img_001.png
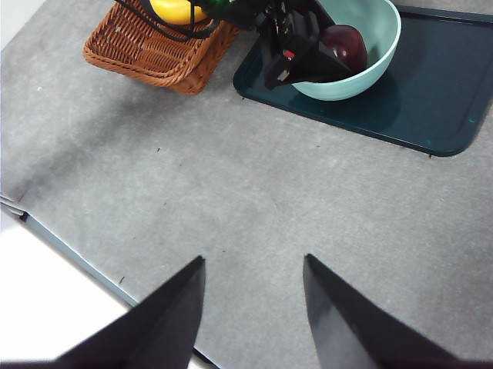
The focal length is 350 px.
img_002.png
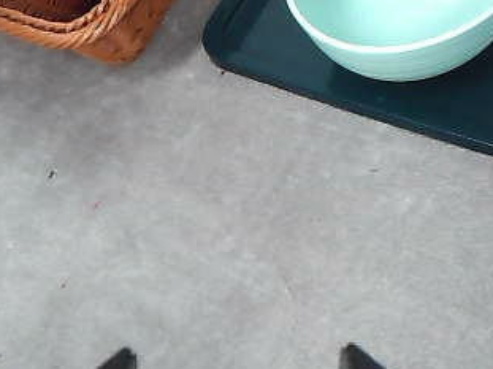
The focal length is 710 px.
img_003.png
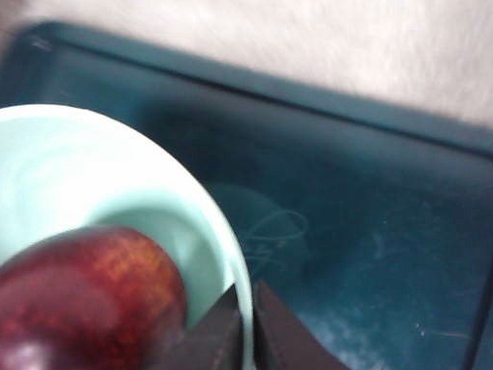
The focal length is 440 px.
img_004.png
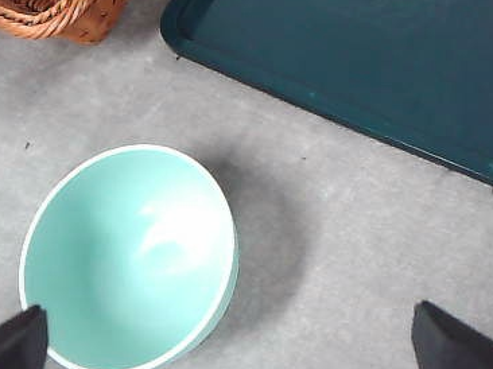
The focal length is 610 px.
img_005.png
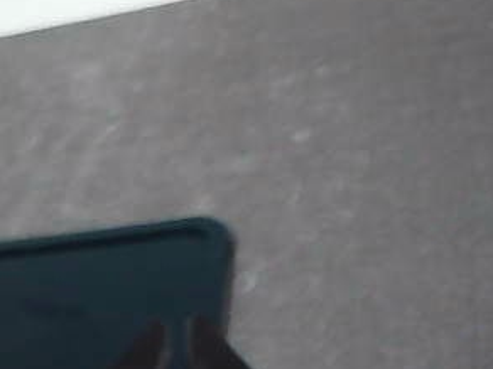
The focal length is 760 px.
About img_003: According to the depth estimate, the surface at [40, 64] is twenty-three centimetres from the camera.
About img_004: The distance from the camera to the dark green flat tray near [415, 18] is thirty-six centimetres.
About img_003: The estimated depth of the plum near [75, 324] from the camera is eleven centimetres.
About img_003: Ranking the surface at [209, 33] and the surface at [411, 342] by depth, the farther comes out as the surface at [209, 33].
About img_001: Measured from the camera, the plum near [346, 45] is thirty-two centimetres away.
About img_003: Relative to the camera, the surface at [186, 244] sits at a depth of fifteen centimetres.
